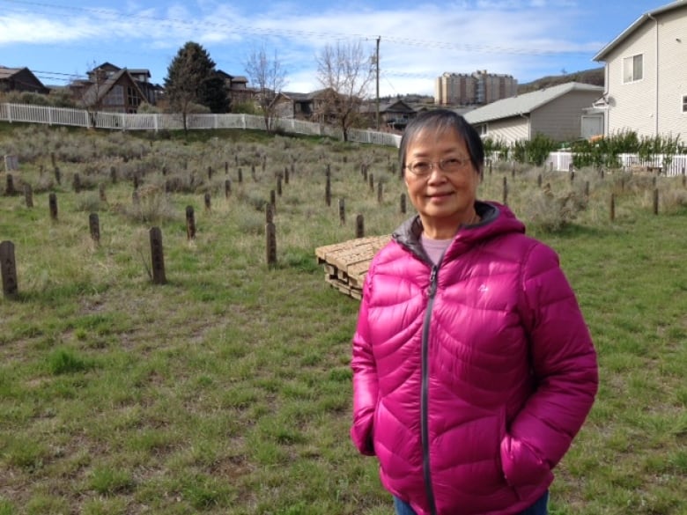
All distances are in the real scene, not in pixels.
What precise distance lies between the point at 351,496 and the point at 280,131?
45.2 metres

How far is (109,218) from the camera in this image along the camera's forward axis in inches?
529

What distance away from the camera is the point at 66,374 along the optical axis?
5.40 metres

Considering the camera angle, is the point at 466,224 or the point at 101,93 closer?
the point at 466,224

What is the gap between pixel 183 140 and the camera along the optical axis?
130 feet

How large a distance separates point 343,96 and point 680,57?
30051 millimetres

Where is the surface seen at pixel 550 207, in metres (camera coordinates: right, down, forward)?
(4.33, -1.05, 12.44)

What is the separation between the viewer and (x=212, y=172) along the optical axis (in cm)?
2269

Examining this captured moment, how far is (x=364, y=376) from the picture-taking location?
7.14ft

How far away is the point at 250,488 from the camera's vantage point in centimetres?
369

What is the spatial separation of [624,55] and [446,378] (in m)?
37.8

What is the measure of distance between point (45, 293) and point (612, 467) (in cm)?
692

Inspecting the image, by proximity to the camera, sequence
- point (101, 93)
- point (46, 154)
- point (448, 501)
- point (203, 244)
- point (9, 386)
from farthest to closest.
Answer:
point (101, 93), point (46, 154), point (203, 244), point (9, 386), point (448, 501)

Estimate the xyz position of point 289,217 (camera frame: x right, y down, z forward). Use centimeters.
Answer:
(-129, -94, 1418)

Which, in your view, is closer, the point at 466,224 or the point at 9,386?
the point at 466,224

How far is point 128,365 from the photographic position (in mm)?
5637

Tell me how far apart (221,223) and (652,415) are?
407 inches

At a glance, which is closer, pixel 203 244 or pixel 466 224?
pixel 466 224

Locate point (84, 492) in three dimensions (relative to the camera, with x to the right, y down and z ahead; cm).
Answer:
(-158, 144, 365)

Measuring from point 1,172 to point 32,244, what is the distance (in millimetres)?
10670

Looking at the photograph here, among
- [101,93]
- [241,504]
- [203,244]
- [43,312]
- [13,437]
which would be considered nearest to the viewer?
[241,504]

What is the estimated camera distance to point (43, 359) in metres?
5.71

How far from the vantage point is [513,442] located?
1726 millimetres
